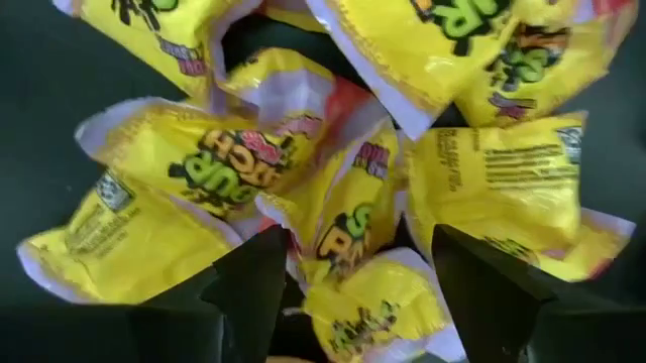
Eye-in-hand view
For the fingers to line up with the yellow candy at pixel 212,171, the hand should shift 47mm to the left.
